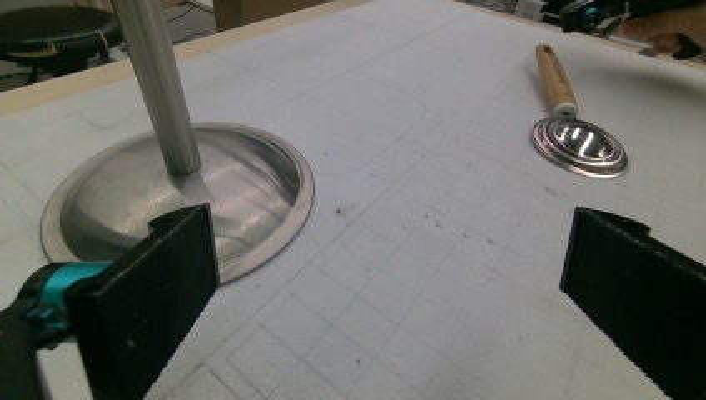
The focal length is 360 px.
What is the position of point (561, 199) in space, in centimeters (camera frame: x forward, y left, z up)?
(24.2, -14.0, 0.1)

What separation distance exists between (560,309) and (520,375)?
4.6cm

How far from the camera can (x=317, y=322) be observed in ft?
0.540

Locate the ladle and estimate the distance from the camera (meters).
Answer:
(580, 147), 0.282 meters

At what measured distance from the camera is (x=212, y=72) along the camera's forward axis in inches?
13.32

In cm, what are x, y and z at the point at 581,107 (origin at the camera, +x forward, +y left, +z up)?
(34.5, -22.0, 8.9)

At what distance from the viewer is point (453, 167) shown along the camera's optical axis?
258 mm

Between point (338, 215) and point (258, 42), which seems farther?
point (258, 42)

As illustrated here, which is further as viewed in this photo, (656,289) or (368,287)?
(368,287)

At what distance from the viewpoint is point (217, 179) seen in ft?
0.722

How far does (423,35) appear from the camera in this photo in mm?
454

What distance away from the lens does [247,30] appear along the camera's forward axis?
425 millimetres

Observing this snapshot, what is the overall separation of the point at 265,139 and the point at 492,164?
166mm

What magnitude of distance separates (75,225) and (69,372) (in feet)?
0.274

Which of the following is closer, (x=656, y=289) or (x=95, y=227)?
(x=656, y=289)

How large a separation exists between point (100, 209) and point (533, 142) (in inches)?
11.96

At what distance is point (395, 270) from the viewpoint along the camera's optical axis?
189 millimetres

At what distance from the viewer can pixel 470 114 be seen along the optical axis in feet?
1.038
